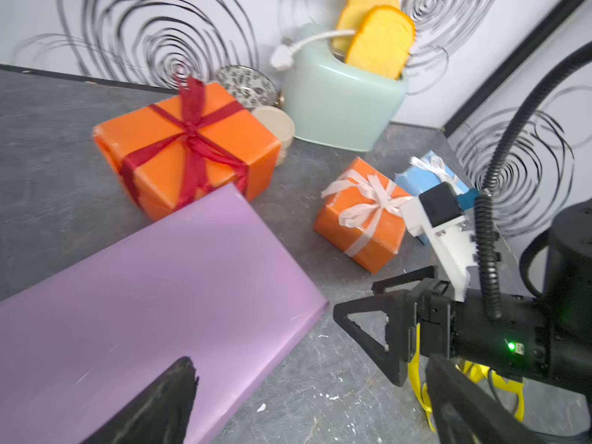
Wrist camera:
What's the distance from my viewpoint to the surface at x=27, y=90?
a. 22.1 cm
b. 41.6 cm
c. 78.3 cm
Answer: b
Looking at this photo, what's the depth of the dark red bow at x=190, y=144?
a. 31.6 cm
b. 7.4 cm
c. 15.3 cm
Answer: a
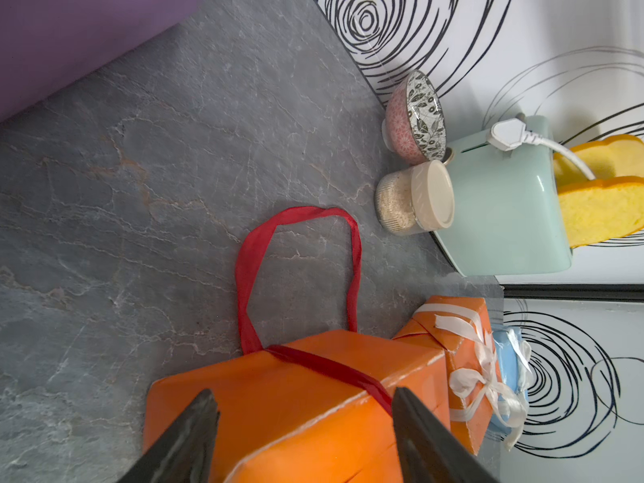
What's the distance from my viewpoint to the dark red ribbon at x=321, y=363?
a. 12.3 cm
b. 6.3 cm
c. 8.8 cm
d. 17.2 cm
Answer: d
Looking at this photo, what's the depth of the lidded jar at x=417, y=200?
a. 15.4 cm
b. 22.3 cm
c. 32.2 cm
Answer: c
